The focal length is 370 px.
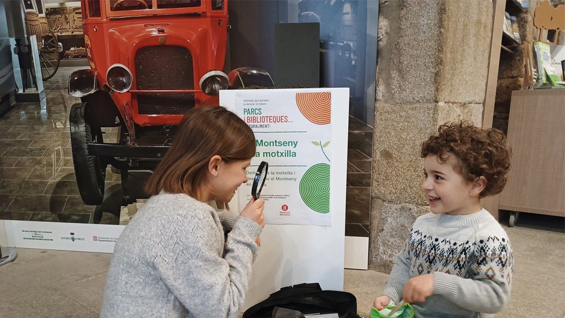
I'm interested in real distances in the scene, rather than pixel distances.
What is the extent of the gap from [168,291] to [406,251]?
0.82 m

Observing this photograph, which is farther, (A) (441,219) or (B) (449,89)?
(B) (449,89)

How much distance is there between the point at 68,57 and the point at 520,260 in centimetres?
356

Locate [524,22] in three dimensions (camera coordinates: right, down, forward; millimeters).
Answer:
(2202, -1239, 3363)

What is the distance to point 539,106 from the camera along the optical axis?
3076 mm

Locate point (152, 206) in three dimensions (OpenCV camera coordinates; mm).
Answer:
(-395, 143, 1120)

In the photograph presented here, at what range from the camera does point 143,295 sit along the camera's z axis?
1.05 meters

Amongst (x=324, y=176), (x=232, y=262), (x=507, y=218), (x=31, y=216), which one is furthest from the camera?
(x=507, y=218)

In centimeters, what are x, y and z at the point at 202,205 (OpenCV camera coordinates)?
(-24, 14, 113)

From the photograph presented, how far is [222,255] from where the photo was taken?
1201mm

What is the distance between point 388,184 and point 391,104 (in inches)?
19.6

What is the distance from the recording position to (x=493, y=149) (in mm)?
1142

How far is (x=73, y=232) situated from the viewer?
2830mm

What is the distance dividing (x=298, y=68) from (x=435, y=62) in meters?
0.77

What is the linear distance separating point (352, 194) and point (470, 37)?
1197mm

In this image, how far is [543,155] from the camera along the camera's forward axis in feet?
10.2

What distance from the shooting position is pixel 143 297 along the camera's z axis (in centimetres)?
105

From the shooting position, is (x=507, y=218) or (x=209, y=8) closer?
(x=209, y=8)

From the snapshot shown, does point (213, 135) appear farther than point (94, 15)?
No

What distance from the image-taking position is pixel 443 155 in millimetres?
1179

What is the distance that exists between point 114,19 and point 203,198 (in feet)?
6.32

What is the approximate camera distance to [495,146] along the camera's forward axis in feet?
3.79

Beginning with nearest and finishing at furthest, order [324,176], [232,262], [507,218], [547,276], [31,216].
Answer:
[232,262] < [324,176] < [547,276] < [31,216] < [507,218]
